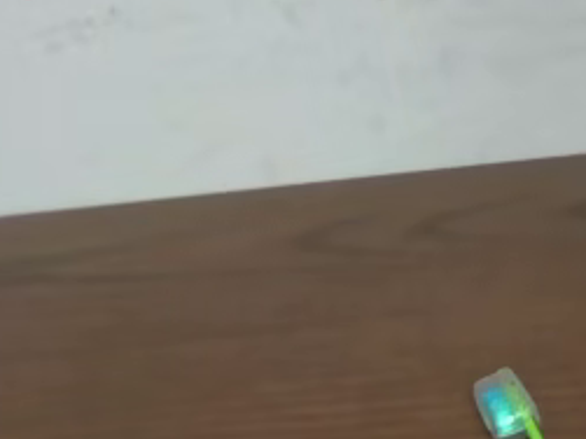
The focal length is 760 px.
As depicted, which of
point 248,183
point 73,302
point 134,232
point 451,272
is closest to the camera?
point 451,272

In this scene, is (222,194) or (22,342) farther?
(222,194)

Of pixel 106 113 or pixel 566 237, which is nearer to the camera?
pixel 566 237

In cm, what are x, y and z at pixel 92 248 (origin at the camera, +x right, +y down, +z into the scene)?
(-14.0, 2.3, 59.0)

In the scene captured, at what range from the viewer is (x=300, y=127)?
62.4 centimetres

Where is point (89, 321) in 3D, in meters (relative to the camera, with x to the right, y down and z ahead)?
(-0.121, 0.064, 0.501)

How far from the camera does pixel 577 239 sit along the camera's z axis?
489 mm

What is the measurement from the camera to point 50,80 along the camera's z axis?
0.62 m

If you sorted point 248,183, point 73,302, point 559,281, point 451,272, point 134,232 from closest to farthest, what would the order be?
point 559,281, point 451,272, point 73,302, point 134,232, point 248,183

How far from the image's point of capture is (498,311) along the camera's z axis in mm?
430

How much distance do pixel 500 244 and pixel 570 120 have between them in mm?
167

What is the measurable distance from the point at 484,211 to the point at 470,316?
13.8cm

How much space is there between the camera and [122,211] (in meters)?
0.65

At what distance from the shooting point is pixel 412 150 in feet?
2.05

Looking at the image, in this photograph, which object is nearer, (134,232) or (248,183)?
(134,232)

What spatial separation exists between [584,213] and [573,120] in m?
0.12

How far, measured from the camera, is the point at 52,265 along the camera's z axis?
1.892ft

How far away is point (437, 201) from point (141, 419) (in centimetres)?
27.8

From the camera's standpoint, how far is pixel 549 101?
59.6 cm

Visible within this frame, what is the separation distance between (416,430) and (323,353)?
0.283 ft

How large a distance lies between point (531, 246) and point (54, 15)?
379 mm

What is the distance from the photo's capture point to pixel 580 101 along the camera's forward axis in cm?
59.4

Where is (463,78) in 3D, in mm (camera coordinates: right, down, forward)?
(136, -112, 595)
